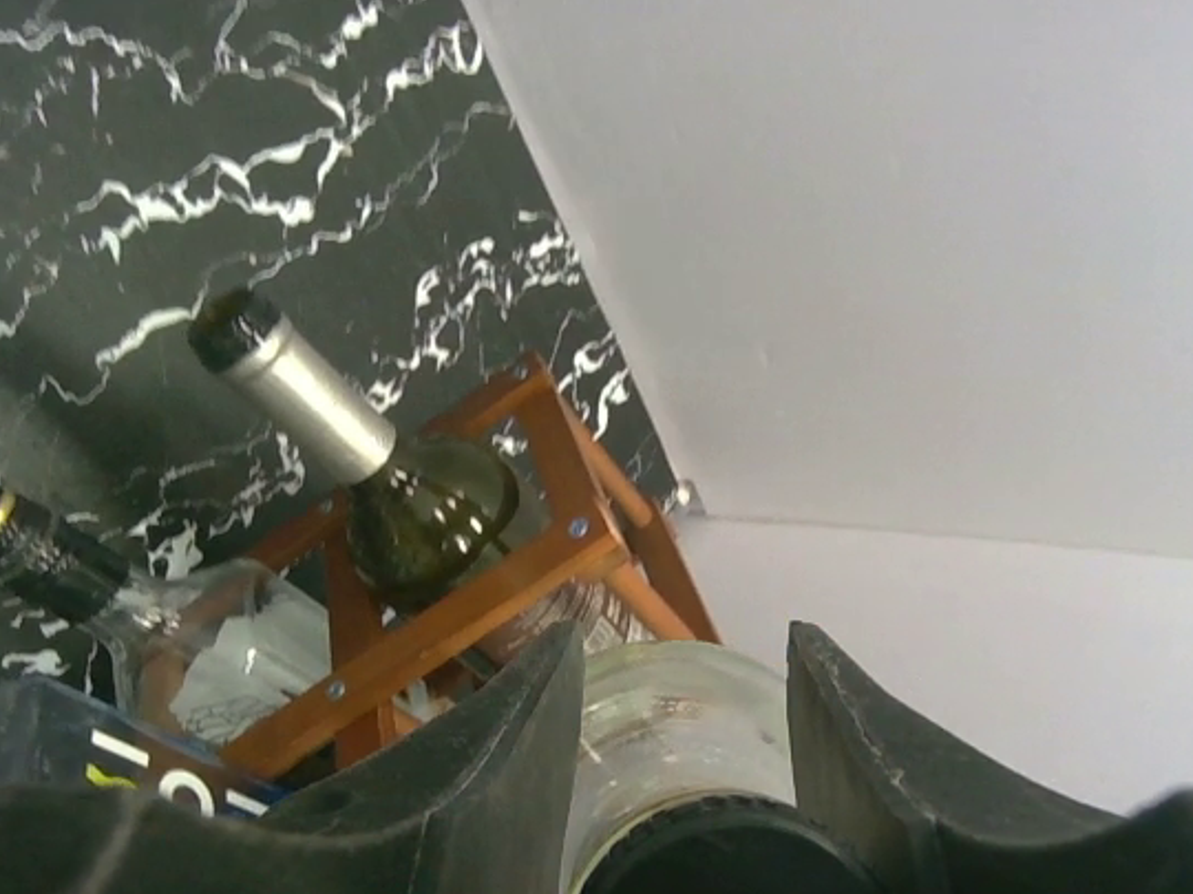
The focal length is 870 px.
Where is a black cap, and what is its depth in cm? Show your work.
Position in the image: (233, 327)
Endpoints: (198, 359), (262, 295)
Apparent size = sqrt((262 - 198)^2 + (359 - 295)^2) = 91 px
True size ≈ 2.8 cm
Depth = focal length * true size / apparent size = 870 * 2.8 / 91 = 26.8 cm
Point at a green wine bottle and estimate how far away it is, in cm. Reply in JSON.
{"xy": [438, 511], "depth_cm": 32.3}
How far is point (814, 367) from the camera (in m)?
0.64
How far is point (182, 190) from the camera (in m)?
0.40
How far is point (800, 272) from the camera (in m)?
0.58
